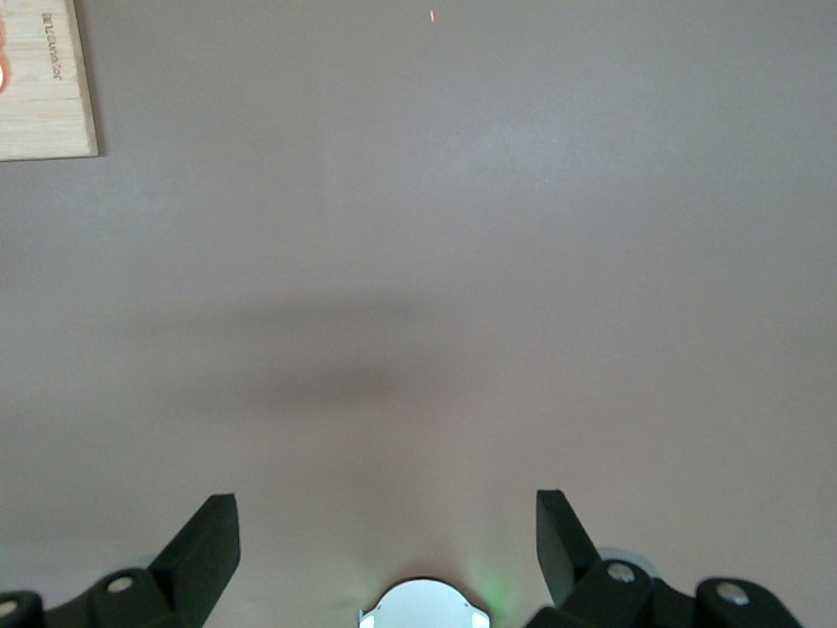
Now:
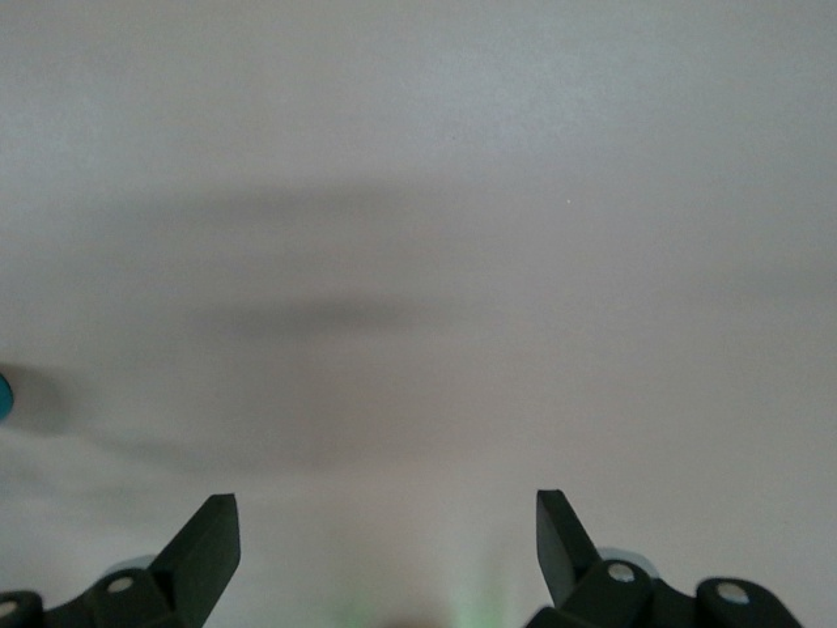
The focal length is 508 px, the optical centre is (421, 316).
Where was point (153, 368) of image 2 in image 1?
[220, 318]
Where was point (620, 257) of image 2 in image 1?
[592, 222]
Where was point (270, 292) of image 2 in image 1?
[317, 253]
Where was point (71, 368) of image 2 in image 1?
[155, 318]
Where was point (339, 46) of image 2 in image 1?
[375, 66]
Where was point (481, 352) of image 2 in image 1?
[484, 303]
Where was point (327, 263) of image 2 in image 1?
[362, 229]
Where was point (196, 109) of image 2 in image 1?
[269, 112]
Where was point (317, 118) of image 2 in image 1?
[358, 118]
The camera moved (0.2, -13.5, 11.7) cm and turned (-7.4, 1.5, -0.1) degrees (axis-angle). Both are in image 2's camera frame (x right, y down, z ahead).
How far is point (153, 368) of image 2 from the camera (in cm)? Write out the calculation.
Same point in image 1: (220, 318)
Lens distortion: small
With the camera's turn undone = (220, 318) rotated by (7.4, -1.5, 0.1) degrees = (203, 251)
Parallax in y = 251 - 368 = -117 px
Pixels from centre = 251 - 316 = -65 px
Depth = (focal length * move down - pixels from centre * move ahead) / parallax = (508 * (-13.5) - (-65) * 11.7) / (-117) = (-6858 - (-760.5)) / (-117) = -6097.5 / (-117) = 52.1 cm
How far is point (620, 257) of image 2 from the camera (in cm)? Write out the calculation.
Same point in image 1: (592, 222)
Lens distortion: small
With the camera's turn undone = (592, 222) rotated by (7.4, -1.5, 0.1) degrees = (583, 154)
Parallax in y = 154 - 257 = -103 px
Pixels from centre = 154 - 316 = -162 px
Depth = (focal length * move down - pixels from centre * move ahead) / parallax = (508 * (-13.5) - (-162) * 11.7) / (-103) = (-6858 - (-1895.4)) / (-103) = -4962.6 / (-103) = 48.2 cm
